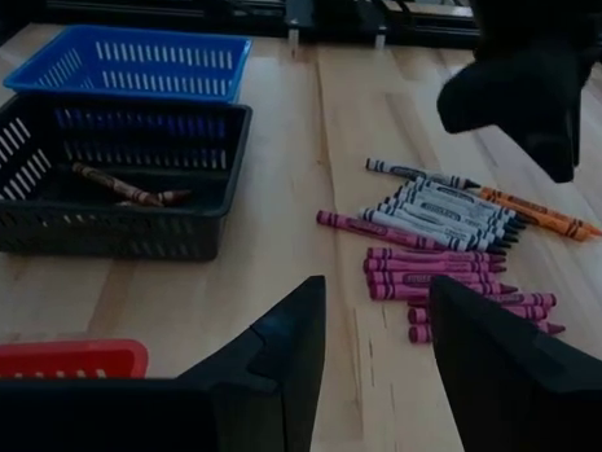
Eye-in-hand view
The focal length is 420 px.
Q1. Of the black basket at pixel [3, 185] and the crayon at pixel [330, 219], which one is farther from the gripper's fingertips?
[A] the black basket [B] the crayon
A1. [A]

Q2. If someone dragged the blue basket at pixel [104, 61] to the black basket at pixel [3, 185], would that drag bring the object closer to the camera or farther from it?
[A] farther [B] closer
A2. [B]

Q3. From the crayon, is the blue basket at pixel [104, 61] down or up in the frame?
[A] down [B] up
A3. [B]

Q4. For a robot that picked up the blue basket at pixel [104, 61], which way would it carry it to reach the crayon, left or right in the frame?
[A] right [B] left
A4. [A]

